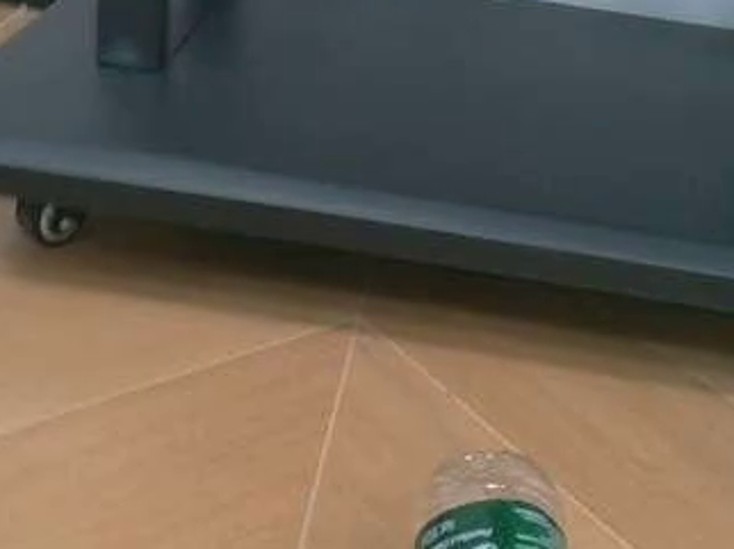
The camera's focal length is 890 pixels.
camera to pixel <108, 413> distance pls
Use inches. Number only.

16.1

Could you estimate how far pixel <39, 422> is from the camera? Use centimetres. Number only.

39.7

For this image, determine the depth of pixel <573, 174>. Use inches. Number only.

19.6

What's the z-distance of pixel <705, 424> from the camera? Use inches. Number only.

18.5

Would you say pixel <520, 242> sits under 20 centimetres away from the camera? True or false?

false

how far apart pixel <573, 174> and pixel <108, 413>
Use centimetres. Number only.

27.5

